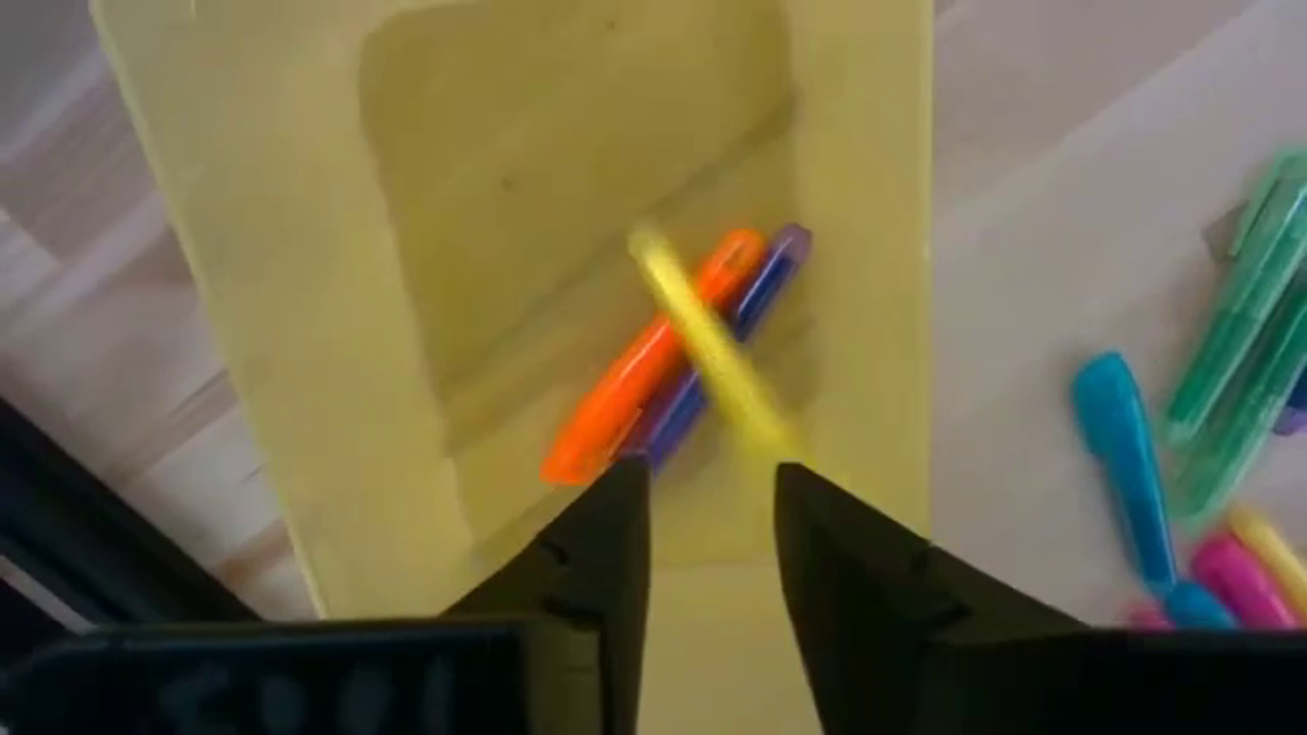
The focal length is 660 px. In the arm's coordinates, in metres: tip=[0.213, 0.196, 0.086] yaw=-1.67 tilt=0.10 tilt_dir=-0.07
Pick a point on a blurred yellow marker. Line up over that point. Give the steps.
Blurred yellow marker: at (713, 350)
Spot straight below the gripper: (698, 379)
Error right in the image ≈ 0.003 m
Error up in the image ≈ 0.009 m
Image right, in the arm's axes = (cos(yaw), sin(yaw)) = (cos(-1.67), sin(-1.67)) = (-0.099, -0.995)
Image up, in the arm's axes = (-sin(yaw), cos(yaw)) = (0.995, -0.099)
Move = error right × image right + error up × image up = 0.003 × (-0.099, -0.995) + 0.009 × (0.995, -0.099) = (0.009, -0.004) m
New position = tip + move = (0.213, 0.196) + (0.009, -0.004) = (0.222, 0.192) m
Distance to move = √(0.009² + (-0.004)²) = 0.010 m
Lined up before moving (within 0.02 m)? 0.010 < 0.02, so yes
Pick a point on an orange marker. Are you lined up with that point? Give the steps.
Orange marker: at (652, 366)
Spot straight below the gripper: (698, 379)
Error right in the image ≈ -0.012 m
Error up in the image ≈ 0.004 m
Image right, in the arm's axes = (cos(yaw), sin(yaw)) = (cos(-1.67), sin(-1.67)) = (-0.099, -0.995)
Image up, in the arm's axes = (-sin(yaw), cos(yaw)) = (0.995, -0.099)
Move = error right × image right + error up × image up = -0.012 × (-0.099, -0.995) + 0.004 × (0.995, -0.099) = (0.005, 0.012) m
New position = tip + move = (0.213, 0.196) + (0.005, 0.012) = (0.218, 0.208) m
Distance to move = √(0.005² + 0.012²) = 0.013 m
Lined up (within 0.02 m)? 0.013 < 0.02, so yes
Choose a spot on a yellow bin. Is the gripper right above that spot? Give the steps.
Yellow bin: at (511, 243)
Spot straight below the gripper: (698, 379)
Error right in the image ≈ -0.050 m
Error up in the image ≈ 0.036 m
Image right, in the arm's axes = (cos(yaw), sin(yaw)) = (cos(-1.67), sin(-1.67)) = (-0.099, -0.995)
Image up, in the arm's axes = (-sin(yaw), cos(yaw)) = (0.995, -0.099)
Move = error right × image right + error up × image up = -0.050 × (-0.099, -0.995) + 0.036 × (0.995, -0.099) = (0.041, 0.046) m
New position = tip + move = (0.213, 0.196) + (0.041, 0.046) = (0.254, 0.242) m
Distance to move = √(0.041² + 0.046²) = 0.062 m
Lined up (within 0.02 m)? 0.062 ≥ 0.02, so no
